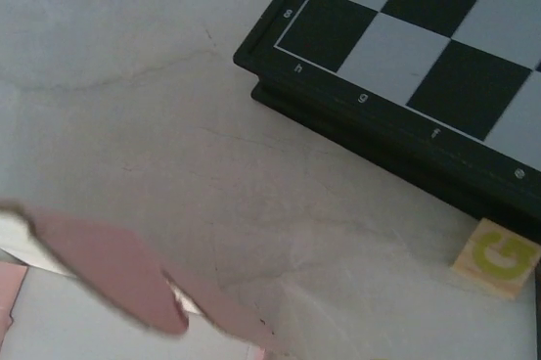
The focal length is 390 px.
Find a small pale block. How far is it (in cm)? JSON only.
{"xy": [497, 258], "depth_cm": 18.7}
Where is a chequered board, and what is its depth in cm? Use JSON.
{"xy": [473, 66], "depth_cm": 18.2}
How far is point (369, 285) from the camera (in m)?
0.215
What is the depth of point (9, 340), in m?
0.279
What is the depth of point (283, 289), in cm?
22.9
